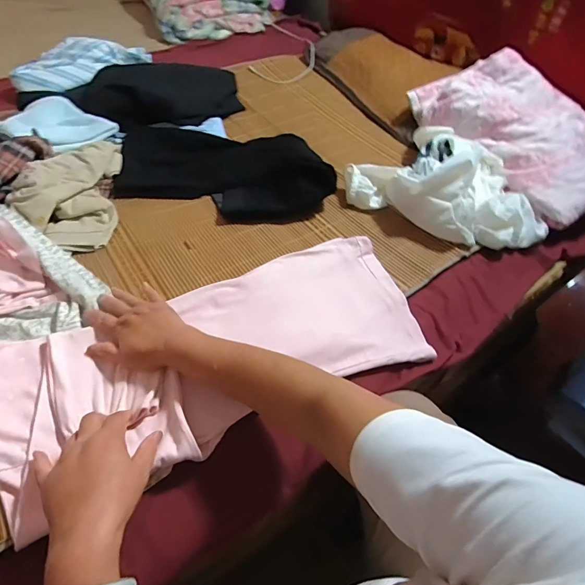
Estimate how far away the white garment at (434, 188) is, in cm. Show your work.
Endpoints: (349, 165), (546, 237)
Real size: about 43.8 cm
Apparent size = sqrt((546 - 349)^2 + (237 - 165)^2) = 210 px
Focal length: about 360 px
Distance from the camera = focal length * real size / apparent size = 360 * 43.8 / 210 = 75.1 cm
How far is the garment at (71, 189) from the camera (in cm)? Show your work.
Endpoints: (5, 203), (113, 203)
Real size: about 20.7 cm
Apparent size = 113 - 5 = 108 px
Distance from the camera = focal length * real size / apparent size = 360 * 20.7 / 108 = 69.0 cm
